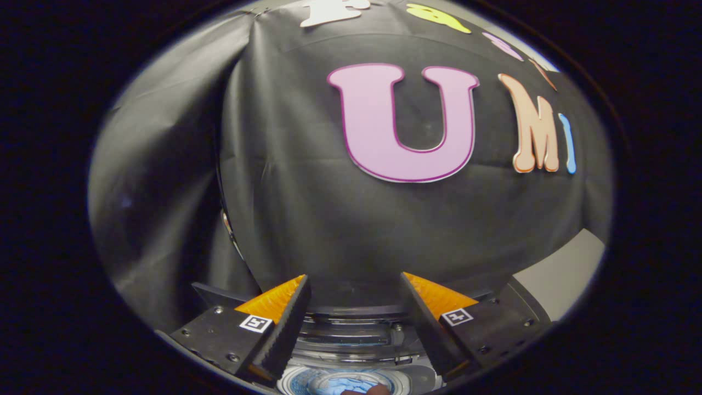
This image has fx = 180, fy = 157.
Question: How far is the spot at pixel x=205, y=184 from the spot at pixel x=361, y=261?
(1) 66.6 inches
(2) 32.6 inches
(3) 16.0 inches
(4) 7.8 inches
Answer: (3)

Question: Tell me the distance between the camera and the spot at pixel x=351, y=96.
(1) 11.8 inches
(2) 17.4 inches
Answer: (1)

Question: Give me the depth of the spot at pixel x=472, y=233.
(1) 15.0 inches
(2) 8.2 inches
Answer: (1)

Question: Is the spot at pixel x=436, y=316 located more distant from the camera compared to the spot at pixel x=494, y=228?
(1) Yes
(2) No
Answer: (2)

Question: How far back from the lens is the spot at pixel x=205, y=184?
(1) 26.5 inches
(2) 16.4 inches
(3) 10.1 inches
(4) 6.3 inches
Answer: (3)

Question: Calculate the distance from the spot at pixel x=279, y=96 to the spot at pixel x=494, y=228.
(1) 50.5 inches
(2) 207.5 inches
(3) 24.9 inches
(4) 102.4 inches
Answer: (3)

